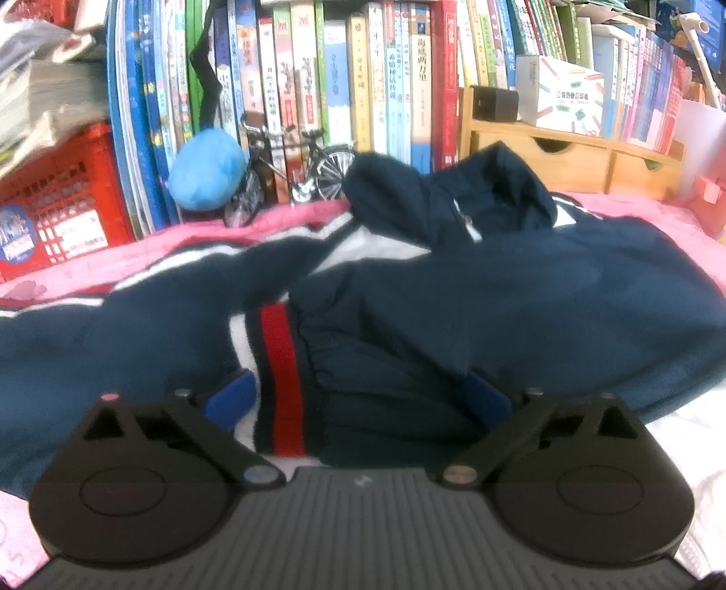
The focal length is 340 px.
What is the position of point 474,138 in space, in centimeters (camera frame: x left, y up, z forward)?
(-12.1, 16.9, 32.7)

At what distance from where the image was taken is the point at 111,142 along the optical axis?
23.1 cm

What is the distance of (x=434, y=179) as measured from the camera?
321 millimetres

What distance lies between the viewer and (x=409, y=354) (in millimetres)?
154

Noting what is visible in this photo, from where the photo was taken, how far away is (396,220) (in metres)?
0.257

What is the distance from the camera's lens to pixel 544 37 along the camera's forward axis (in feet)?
1.035

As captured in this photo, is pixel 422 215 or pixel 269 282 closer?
pixel 269 282

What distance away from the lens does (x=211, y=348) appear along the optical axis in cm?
16.2

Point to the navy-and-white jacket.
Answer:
(522,300)

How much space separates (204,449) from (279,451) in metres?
0.062

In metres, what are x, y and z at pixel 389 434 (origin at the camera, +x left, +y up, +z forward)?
(-0.010, -0.055, 0.126)

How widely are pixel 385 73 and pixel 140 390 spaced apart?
0.356m

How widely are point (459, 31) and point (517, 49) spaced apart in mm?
89

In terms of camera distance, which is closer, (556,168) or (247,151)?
(247,151)

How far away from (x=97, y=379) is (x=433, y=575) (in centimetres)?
19.2

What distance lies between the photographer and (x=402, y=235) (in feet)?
0.823

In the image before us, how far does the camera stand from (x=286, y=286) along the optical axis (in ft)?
0.684

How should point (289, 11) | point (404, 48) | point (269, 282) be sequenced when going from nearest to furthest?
point (269, 282), point (289, 11), point (404, 48)
